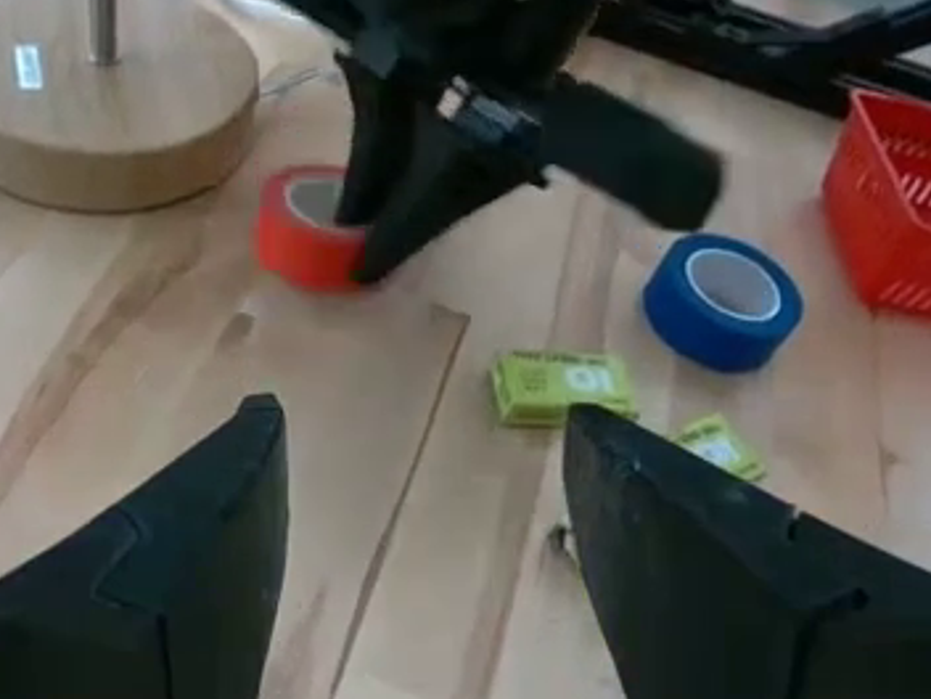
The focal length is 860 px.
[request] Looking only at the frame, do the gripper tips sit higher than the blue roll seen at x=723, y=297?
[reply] no
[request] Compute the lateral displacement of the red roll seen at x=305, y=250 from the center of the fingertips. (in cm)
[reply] 2.8 centimeters left
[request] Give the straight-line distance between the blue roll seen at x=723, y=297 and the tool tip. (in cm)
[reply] ~30.2 centimeters
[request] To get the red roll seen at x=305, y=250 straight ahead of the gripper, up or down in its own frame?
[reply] down
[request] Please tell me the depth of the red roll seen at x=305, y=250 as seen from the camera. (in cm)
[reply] ~32.9 centimeters
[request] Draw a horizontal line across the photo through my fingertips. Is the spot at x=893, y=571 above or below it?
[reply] below
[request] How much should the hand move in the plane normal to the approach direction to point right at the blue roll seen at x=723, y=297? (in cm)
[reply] 15.0 centimeters right, 7.5 centimeters down
